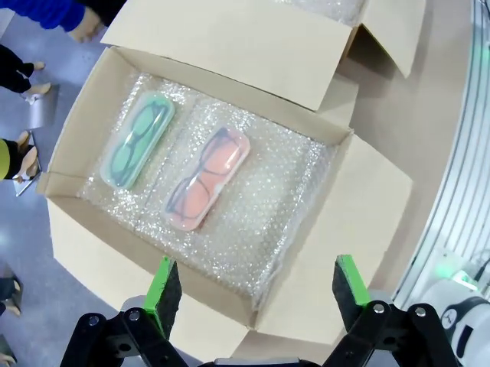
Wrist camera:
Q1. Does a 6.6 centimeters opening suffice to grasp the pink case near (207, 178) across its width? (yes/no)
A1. Yes.

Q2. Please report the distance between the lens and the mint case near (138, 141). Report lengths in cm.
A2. About 42.4 centimeters.

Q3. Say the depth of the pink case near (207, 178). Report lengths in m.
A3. About 0.409 meters.

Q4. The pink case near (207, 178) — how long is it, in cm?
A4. About 17.4 centimeters.

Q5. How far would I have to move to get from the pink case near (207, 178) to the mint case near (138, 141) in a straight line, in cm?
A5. About 13.3 centimeters.

